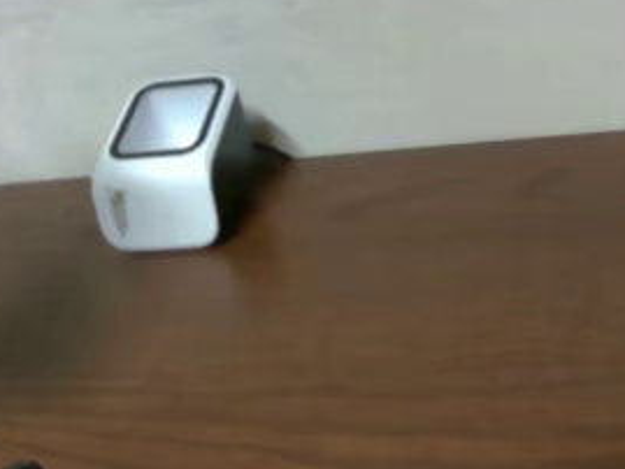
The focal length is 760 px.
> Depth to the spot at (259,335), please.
Roughly 16.9 inches.
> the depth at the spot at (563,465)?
About 11.6 inches.
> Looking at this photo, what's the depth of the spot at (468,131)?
Around 23.3 inches.
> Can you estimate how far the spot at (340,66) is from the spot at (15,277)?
It's about 11.0 inches.
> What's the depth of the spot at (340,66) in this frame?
23.3 inches or so.
